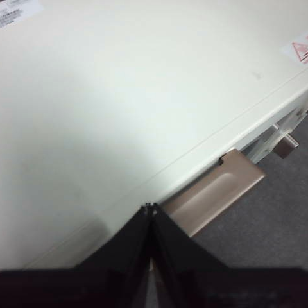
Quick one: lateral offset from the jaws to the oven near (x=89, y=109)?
Left by 40 millimetres.
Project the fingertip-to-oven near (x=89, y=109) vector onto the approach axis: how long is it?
79 millimetres.
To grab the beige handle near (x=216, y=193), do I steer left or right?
Right.
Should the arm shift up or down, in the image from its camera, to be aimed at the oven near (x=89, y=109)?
Up.
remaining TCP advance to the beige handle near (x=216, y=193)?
44 millimetres.
